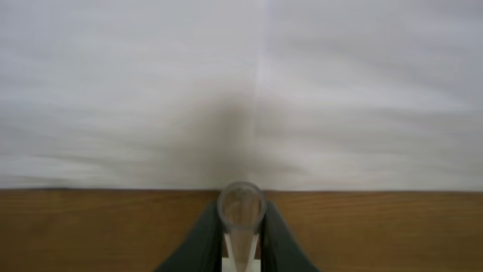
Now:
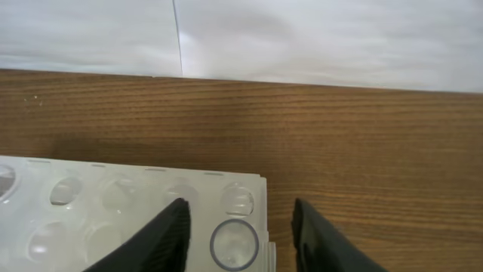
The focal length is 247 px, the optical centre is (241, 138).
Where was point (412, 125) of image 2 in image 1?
[390, 214]
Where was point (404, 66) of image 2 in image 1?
[381, 178]
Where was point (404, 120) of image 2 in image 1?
[385, 211]
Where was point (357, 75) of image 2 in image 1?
[352, 183]
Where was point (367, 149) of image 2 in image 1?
[361, 232]
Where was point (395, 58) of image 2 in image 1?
[374, 175]
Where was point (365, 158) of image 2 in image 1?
[360, 238]
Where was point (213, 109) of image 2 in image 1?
hidden
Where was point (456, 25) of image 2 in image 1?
[402, 162]
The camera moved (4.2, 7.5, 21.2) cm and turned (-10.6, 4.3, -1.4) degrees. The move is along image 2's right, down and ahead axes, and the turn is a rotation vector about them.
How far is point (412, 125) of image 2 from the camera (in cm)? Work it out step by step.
Same point in image 1: (390, 214)
Lens distortion: small
With the camera's turn undone = (390, 214) rotated by (10.6, -4.3, 1.4) degrees = (360, 167)
Parallax in x = 360 - 412 = -52 px
Pixels from centre = 360 - 241 = 119 px
Depth = (focal length * move right - pixels from centre * move ahead) / parallax = (247 * 4.2 - 119 * 21.2) / (-52) = (1037.4 - 2522.8) / (-52) = -1485.4 / (-52) = 28.6 cm
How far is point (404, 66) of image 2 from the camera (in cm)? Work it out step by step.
Same point in image 1: (381, 178)
Lens distortion: small
With the camera's turn undone = (381, 178) rotated by (10.6, -4.3, 1.4) degrees = (355, 134)
Parallax in y = 134 - 66 = 68 px
Pixels from centre = 134 - 138 = -4 px
Depth = (focal length * move down - pixels from centre * move ahead) / parallax = (247 * 7.5 - (-4) * 21.2) / 68 = (1852.5 - (-84.8)) / 68 = 1937.3 / 68 = 28.5 cm
